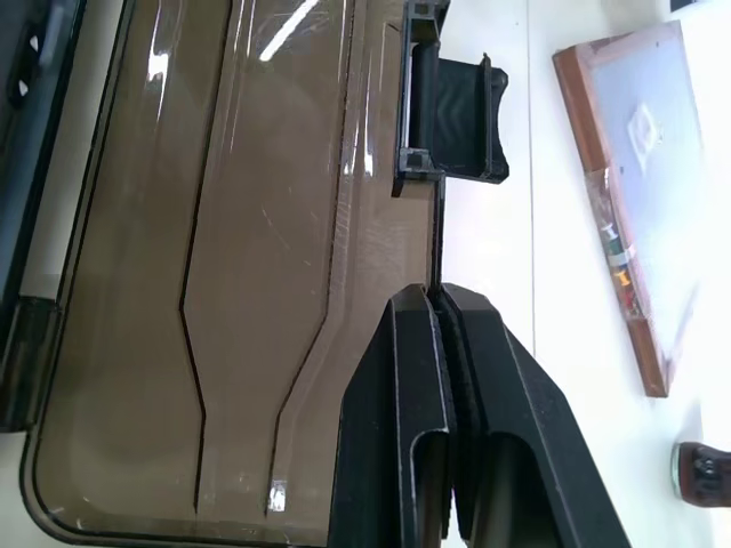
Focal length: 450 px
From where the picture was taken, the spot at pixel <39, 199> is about 12.0 centimeters away.
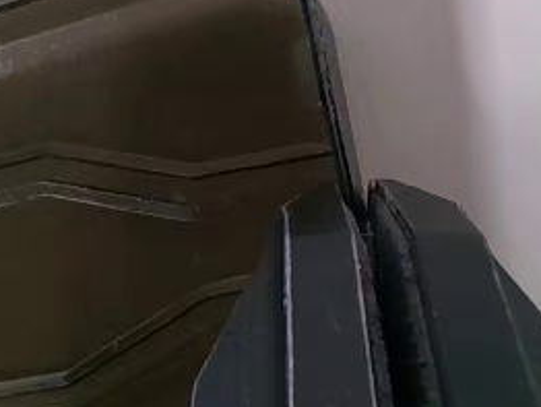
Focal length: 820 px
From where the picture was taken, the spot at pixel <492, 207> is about 10.5 centimeters away.
